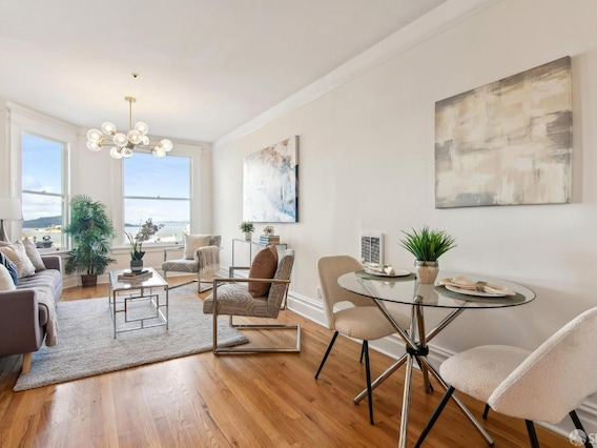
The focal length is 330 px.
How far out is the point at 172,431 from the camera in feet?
5.85

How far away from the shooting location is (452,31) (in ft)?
7.55

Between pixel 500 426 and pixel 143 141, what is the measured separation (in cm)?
418

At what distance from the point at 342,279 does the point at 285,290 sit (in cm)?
93

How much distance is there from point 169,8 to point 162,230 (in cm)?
473

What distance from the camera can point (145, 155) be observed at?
6275 millimetres

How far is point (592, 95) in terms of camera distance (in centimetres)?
165

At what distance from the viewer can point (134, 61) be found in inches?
125

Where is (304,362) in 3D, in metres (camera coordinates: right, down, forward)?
(0.05, 1.11, 2.64)

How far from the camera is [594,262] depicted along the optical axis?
1.65 metres

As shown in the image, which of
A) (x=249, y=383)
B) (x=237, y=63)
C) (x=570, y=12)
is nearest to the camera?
(x=570, y=12)

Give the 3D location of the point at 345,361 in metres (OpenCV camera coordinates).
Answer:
(0.38, 1.11, 2.65)

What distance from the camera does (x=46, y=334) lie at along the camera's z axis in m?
2.53

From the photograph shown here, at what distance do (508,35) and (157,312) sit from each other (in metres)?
4.08

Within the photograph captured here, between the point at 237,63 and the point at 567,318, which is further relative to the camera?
the point at 237,63

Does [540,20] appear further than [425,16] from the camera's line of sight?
No

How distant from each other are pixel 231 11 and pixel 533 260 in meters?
2.62

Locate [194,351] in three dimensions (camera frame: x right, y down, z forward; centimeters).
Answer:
(-88, 108, 280)

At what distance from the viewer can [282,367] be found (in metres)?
2.55

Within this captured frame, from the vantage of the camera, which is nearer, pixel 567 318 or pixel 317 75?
pixel 567 318

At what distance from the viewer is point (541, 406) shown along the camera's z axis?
1155 millimetres

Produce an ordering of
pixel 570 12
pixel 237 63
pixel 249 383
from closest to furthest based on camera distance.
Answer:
pixel 570 12, pixel 249 383, pixel 237 63

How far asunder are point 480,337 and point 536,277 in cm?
55
